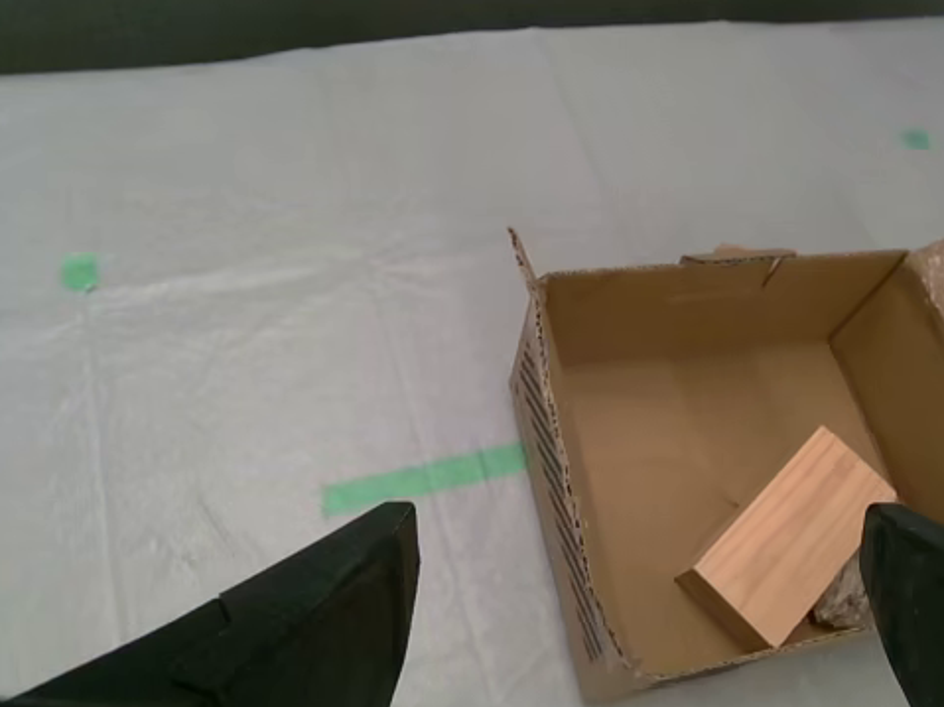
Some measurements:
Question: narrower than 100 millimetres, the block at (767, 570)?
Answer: Yes.

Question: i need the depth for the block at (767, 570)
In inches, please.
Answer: About 16.4 inches.

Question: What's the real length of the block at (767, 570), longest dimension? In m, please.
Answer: About 0.125 metres.

